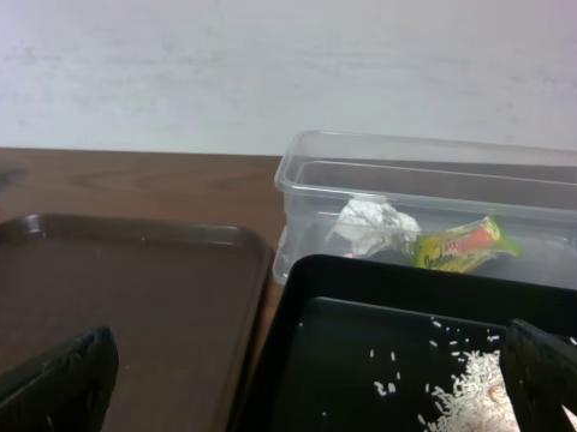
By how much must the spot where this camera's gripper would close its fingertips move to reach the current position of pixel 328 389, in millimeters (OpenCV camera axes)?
(25, 86, 174)

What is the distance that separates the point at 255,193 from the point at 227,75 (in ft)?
0.61

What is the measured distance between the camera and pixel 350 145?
403 mm

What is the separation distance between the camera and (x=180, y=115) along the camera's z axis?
602 mm

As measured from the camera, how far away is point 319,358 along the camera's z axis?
0.29m

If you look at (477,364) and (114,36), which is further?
(114,36)

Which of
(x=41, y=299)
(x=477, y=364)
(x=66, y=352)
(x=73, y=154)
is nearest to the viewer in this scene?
(x=66, y=352)

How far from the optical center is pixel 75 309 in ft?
1.10

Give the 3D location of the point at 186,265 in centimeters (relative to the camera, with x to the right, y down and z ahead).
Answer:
(-9.9, 4.9, 38.4)

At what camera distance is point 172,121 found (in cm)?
60.8

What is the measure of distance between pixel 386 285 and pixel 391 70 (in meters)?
0.35

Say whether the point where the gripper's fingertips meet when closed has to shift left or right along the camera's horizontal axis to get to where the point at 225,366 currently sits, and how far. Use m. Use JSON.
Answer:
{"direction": "left", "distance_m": 0.048}

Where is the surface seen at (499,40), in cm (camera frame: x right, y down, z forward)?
(28.6, -23.9, 51.4)

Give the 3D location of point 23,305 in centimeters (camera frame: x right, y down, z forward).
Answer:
(-22.7, 7.7, 33.9)

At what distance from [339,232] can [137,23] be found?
1.369 ft

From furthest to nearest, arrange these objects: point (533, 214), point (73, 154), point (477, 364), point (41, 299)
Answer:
1. point (73, 154)
2. point (41, 299)
3. point (533, 214)
4. point (477, 364)

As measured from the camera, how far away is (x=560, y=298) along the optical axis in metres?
0.29

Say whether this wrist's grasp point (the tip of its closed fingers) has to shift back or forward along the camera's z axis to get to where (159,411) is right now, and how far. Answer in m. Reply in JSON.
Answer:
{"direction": "forward", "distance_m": 0.162}

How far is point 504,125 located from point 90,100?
0.63 meters

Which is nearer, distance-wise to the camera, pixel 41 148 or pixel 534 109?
pixel 534 109

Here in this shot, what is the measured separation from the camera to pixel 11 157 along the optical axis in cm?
61.2

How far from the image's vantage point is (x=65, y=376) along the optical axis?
7.8cm

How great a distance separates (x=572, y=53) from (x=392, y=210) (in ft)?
1.32

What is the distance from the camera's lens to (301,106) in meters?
0.58

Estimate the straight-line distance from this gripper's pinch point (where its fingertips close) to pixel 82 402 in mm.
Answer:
49

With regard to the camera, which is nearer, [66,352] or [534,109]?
[66,352]

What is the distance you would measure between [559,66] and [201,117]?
519 millimetres
